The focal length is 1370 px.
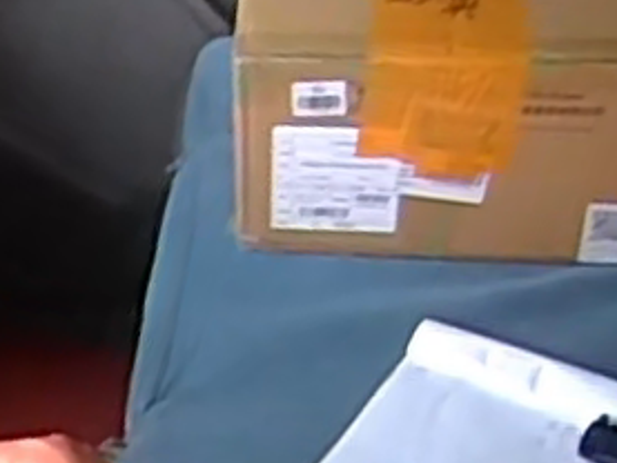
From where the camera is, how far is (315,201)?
3.555 ft

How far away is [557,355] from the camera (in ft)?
3.333

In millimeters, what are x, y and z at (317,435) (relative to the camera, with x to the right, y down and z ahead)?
(5, 143, 973)

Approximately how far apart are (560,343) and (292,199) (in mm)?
228

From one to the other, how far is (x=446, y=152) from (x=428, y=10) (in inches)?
4.30

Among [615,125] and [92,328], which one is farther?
[92,328]

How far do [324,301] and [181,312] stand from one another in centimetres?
11.2

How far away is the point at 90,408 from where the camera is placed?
1.779 meters

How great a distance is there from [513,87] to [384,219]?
152 millimetres

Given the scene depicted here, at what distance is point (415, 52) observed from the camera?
1026 mm

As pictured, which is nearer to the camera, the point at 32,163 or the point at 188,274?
the point at 188,274

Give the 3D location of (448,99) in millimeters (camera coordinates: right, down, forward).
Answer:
(103, -98, 1025)

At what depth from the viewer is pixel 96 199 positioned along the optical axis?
5.221ft

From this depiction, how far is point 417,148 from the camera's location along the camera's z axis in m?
1.053

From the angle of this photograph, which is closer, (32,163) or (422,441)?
(422,441)

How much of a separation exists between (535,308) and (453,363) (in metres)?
0.108

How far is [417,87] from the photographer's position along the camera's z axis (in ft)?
3.342

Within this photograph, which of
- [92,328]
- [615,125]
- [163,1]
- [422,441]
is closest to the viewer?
[422,441]

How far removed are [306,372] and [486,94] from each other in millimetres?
244

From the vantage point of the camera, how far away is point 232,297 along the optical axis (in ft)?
3.508

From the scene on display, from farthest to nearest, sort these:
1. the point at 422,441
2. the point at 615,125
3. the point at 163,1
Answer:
the point at 163,1, the point at 615,125, the point at 422,441

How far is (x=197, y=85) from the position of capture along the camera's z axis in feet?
4.308

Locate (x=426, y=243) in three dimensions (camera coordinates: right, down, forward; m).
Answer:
(0.094, 0.009, 1.115)
